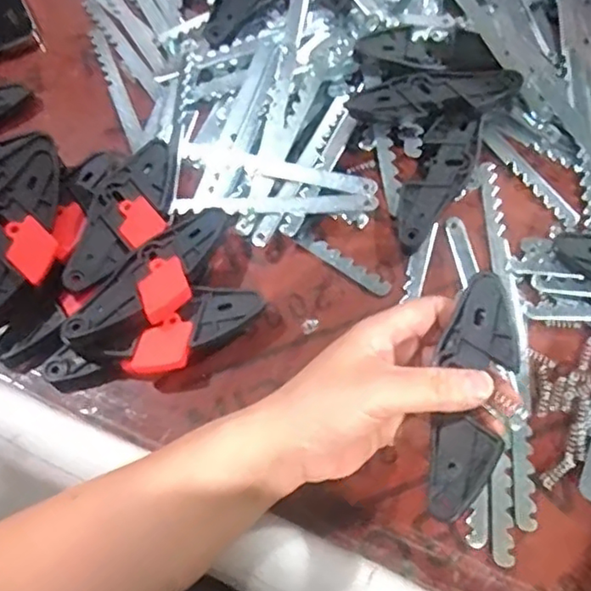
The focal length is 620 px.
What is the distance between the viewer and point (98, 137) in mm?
477

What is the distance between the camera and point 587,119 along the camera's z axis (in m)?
0.448

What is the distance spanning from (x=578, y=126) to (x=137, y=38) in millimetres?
359

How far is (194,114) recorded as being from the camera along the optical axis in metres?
0.478

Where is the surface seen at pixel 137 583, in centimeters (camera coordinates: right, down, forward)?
(-8.1, 14.8, 32.4)

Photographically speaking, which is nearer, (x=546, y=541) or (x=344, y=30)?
(x=546, y=541)

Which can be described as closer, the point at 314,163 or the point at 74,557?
the point at 74,557

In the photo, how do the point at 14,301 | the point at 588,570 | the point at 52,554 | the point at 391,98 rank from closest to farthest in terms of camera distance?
the point at 52,554 < the point at 588,570 < the point at 14,301 < the point at 391,98

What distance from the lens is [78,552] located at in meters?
0.316

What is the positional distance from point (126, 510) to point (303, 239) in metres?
0.210

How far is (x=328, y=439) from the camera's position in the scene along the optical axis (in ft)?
1.025

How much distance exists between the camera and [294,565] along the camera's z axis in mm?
350

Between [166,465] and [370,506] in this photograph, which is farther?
[370,506]

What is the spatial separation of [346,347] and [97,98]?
12.10 inches

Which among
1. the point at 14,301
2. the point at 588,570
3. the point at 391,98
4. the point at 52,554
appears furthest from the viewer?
the point at 391,98

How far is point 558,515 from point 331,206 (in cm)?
23.8

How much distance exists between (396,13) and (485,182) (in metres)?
0.155

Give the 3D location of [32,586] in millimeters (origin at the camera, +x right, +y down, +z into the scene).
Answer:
(-131, 145, 313)

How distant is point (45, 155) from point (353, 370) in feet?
0.848

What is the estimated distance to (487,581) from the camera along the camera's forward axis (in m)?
0.351

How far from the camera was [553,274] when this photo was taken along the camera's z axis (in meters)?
0.410

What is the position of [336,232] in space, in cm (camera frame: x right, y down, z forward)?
(2.9, -4.5, 43.8)

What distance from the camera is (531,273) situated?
415 millimetres
